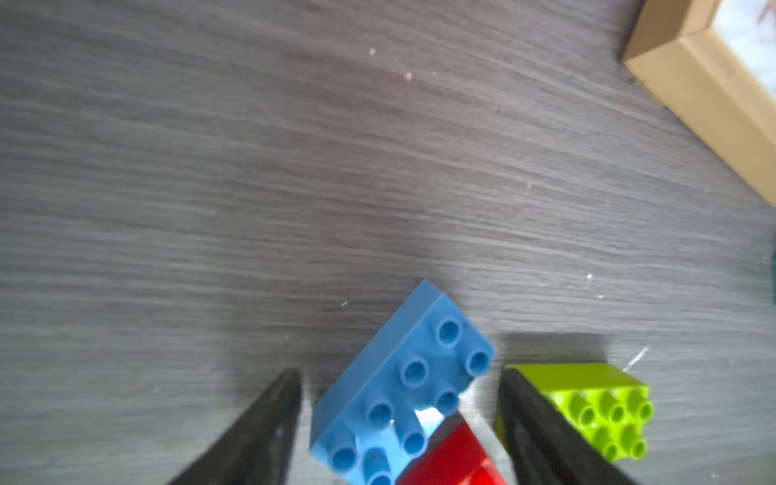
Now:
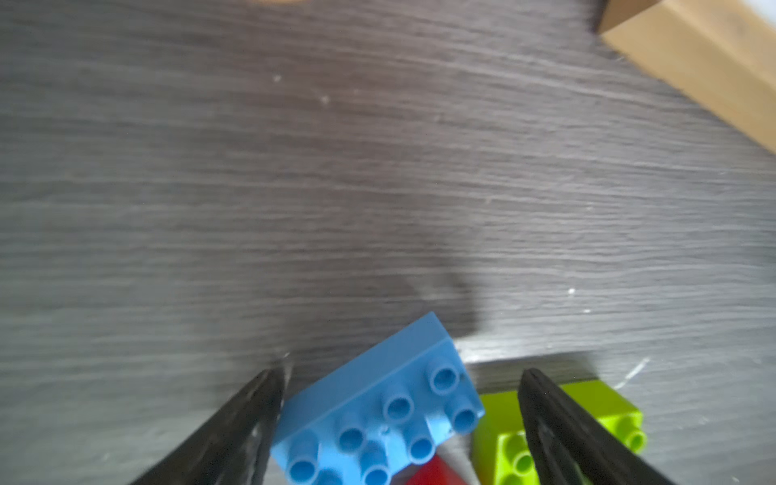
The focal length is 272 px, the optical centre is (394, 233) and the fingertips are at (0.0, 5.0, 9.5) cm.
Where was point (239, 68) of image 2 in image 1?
[343, 37]
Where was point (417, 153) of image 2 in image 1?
[477, 134]
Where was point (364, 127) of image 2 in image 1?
[436, 105]
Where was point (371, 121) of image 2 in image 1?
[442, 101]
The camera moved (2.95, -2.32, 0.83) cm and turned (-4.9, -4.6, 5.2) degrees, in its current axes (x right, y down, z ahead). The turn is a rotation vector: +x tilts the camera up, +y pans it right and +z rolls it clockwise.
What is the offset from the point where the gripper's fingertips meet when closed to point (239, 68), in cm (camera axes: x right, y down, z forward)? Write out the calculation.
Match in image 1: (343, 37)
Lens distortion: small
Corrected for the turn = (343, 37) rotated by (4.9, 4.6, -5.2) degrees = (343, 8)
Shift in x = 343 - 239 = 104 px
Pixels from centre = 343 - 394 = -51 px
Depth = (focal length × move right - pixels from centre × move ahead) / shift = (272 × 2.95 - (-51) × 0.83) / 104 = (802.4 - (-42.33)) / 104 = 844.73 / 104 = 8.1 cm
Right of the camera ≈ -4.7 cm
Down from the camera ≈ -4.6 cm
Offset = (right, down, depth) - fingertips = (-4.7, -4.6, 8.1) - (0.0, 5.0, 9.5) = (-4.7, -9.6, -1.4) cm
Is that point where the fingertips would close? no
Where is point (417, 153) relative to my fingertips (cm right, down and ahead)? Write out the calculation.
Match in image 1: (477, 134)
Lens distortion: small
Corrected for the turn = (477, 134) rotated by (4.9, 4.6, -5.2) degrees = (494, 95)
Shift in x = 494 - 417 = 77 px
Pixels from centre = 494 - 394 = 100 px
Depth = (focal length × move right - pixels from centre × move ahead) / shift = (272 × 2.95 - 100 × 0.83) / 77 = (802.4 - 83) / 77 = 719.4 / 77 = 9.3 cm
Right of the camera = (x - centre x) × depth / focal length = (417 - 394) × 9.3 / 272 = 0.8 cm
Down from the camera = (y - centre y) × depth / focal length = (153 - 233) × 9.3 / 272 = -2.7 cm
Offset = (right, down, depth) - fingertips = (0.8, -2.7, 9.3) - (0.0, 5.0, 9.5) = (0.8, -7.7, -0.2) cm
Is that point where the fingertips would close? no
